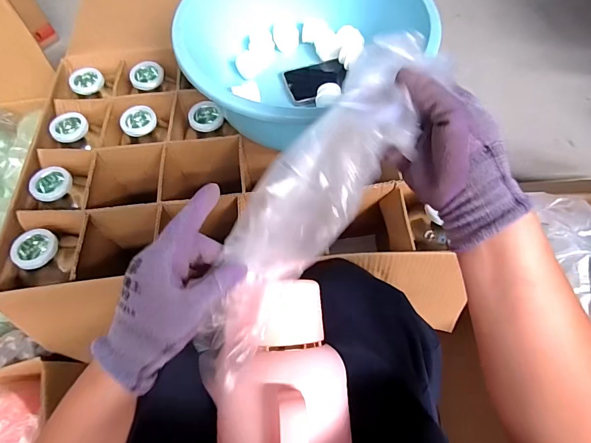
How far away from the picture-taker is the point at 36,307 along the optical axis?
60.1 centimetres

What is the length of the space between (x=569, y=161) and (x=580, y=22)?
773 mm

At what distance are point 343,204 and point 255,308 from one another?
0.129 metres

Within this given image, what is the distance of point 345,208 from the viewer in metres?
0.277

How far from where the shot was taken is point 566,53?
4.942ft

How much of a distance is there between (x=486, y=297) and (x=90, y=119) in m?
0.657

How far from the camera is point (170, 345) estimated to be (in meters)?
0.289

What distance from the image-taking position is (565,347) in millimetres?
261

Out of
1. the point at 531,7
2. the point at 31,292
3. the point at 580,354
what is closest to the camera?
the point at 580,354

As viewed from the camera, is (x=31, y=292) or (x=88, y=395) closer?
(x=88, y=395)

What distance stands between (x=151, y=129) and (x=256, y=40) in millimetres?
237

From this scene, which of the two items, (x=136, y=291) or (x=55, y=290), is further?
(x=55, y=290)

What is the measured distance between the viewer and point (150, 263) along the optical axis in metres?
0.290

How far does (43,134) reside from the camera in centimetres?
61.5

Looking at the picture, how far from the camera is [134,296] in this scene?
0.925ft

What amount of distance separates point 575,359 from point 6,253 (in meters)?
0.634

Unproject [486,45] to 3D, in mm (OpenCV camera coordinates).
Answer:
(762, -703, 1516)

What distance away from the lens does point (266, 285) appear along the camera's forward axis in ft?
1.135

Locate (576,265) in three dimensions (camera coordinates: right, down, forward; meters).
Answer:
(0.451, 0.071, 0.609)

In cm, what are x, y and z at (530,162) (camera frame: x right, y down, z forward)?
(72.2, -18.1, 116.6)

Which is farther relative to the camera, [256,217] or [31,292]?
[31,292]

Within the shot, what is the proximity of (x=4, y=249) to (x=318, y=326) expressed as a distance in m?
0.441

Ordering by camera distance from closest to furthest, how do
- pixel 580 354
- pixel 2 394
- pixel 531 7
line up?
pixel 580 354, pixel 2 394, pixel 531 7
